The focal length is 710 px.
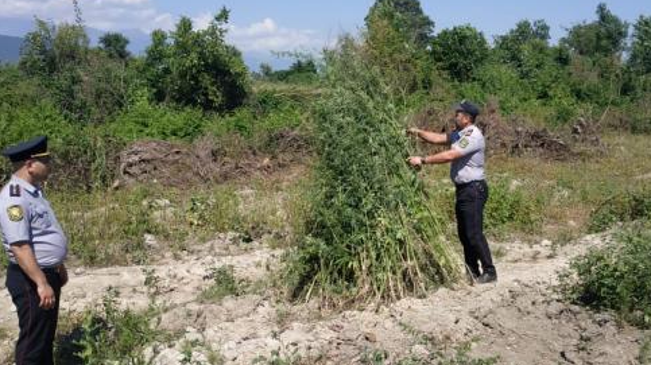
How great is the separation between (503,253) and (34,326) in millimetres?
4424

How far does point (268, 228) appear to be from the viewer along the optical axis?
315 inches

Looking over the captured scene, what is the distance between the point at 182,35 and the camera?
557 inches

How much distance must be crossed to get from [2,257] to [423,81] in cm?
1117

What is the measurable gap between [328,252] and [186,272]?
164 centimetres

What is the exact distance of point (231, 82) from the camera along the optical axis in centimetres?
1423

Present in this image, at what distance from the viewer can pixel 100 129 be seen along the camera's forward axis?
11.4 m

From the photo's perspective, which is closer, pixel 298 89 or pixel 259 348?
pixel 259 348

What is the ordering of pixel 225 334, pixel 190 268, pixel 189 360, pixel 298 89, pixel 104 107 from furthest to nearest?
pixel 104 107
pixel 298 89
pixel 190 268
pixel 225 334
pixel 189 360

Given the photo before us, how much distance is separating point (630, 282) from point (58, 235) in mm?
4088

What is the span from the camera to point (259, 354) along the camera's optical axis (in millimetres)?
4746

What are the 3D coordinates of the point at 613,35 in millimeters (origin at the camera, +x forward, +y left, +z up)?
(26736, -11087, 5669)

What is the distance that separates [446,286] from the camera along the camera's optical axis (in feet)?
19.4

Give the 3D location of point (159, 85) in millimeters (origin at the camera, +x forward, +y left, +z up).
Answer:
(14650, 3267, 1922)

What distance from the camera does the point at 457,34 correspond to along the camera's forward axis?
17.8 metres

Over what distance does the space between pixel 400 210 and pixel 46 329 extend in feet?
8.81

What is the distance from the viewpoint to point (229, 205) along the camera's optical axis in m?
8.49

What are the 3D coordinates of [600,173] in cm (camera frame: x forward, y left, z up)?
(1152, -457, 16)

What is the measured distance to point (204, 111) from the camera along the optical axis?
14.1m

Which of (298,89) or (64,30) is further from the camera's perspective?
(64,30)

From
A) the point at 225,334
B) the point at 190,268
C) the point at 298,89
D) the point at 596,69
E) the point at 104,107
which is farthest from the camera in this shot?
the point at 596,69

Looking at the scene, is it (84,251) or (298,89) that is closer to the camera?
(84,251)

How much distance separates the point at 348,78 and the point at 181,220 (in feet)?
10.6
